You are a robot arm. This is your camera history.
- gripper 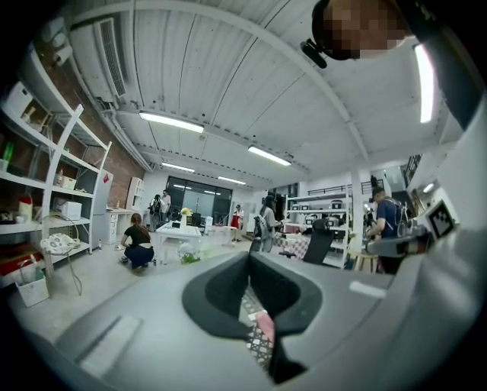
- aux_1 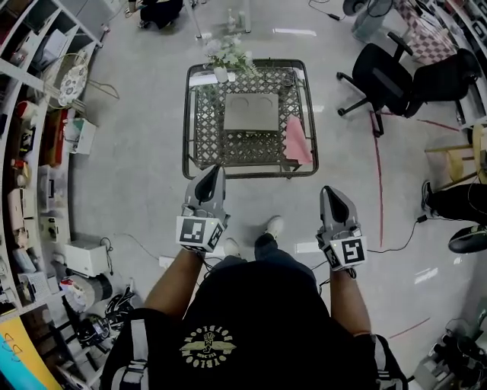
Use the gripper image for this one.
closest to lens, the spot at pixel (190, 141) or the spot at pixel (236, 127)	spot at pixel (236, 127)
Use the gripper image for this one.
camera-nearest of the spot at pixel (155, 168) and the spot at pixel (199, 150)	spot at pixel (199, 150)
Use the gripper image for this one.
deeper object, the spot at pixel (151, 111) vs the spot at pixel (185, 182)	spot at pixel (185, 182)
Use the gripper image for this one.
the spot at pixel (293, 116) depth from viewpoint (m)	1.7
